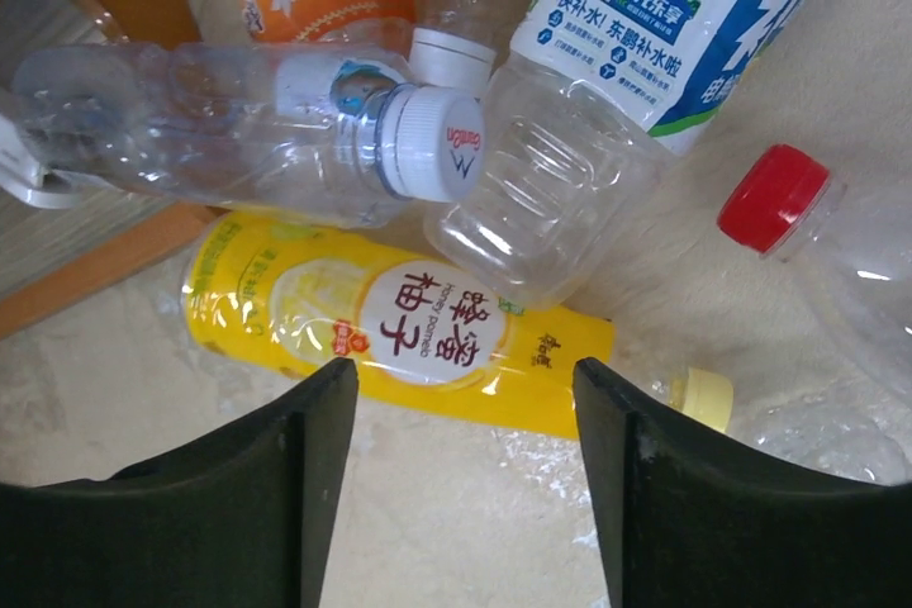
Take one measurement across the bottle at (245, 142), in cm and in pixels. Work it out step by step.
Physical size ≈ 5.0 cm
Edge pixels: (241, 206), (252, 45)
Size in pixels = sqrt((252 - 241)^2 + (206 - 45)^2) = 161 px
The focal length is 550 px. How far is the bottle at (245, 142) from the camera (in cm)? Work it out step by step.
Depth = focal length * physical size / size in pixels = 550 * 5.0 / 161 = 17.1 cm
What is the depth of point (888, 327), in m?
0.194
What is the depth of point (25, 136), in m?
0.204
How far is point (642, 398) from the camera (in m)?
0.113
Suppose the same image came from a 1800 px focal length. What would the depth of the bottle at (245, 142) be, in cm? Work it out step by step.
Depth = focal length * physical size / size in pixels = 1800 * 5.0 / 161 = 55.9 cm
